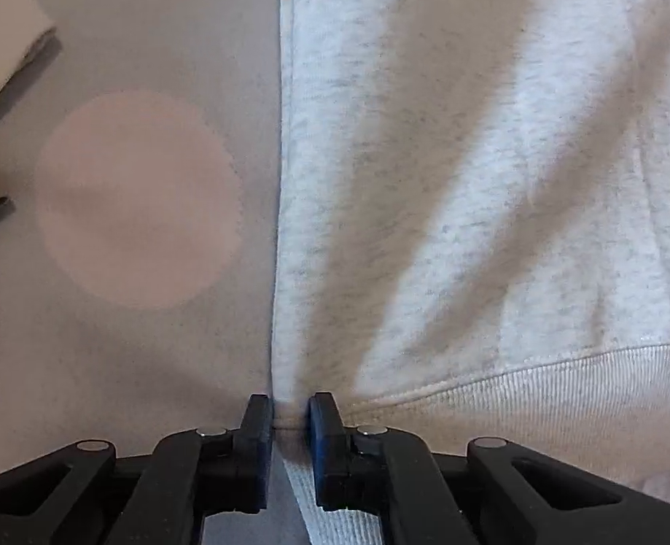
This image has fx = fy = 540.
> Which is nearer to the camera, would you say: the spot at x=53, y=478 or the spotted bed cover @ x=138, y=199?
the spot at x=53, y=478
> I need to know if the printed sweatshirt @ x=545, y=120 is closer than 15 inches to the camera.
yes
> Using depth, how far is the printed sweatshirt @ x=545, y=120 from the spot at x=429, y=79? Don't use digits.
two inches
